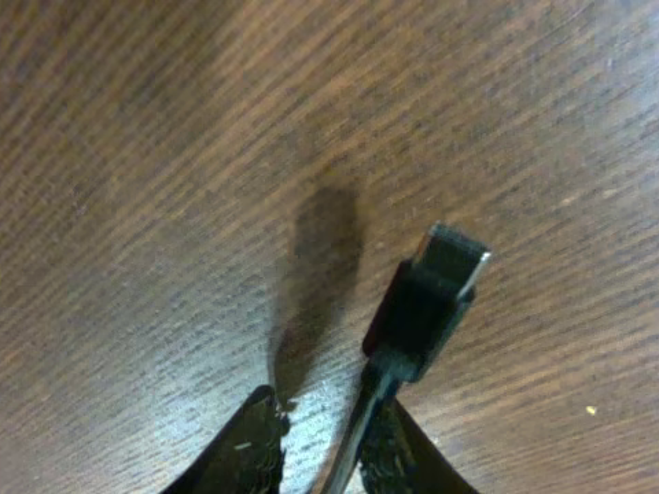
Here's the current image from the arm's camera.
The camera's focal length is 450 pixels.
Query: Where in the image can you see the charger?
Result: (427, 309)
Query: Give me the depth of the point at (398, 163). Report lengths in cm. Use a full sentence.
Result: The estimated depth of the point at (398, 163) from the camera is 7.5 cm.
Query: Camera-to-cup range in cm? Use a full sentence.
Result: This photo doesn't show any cup.
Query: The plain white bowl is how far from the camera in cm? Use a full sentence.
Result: I don't see the plain white bowl anywhere in the frame.
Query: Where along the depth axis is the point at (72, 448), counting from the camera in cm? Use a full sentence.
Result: From where the picture was taken, the point at (72, 448) is about 12.3 cm away.
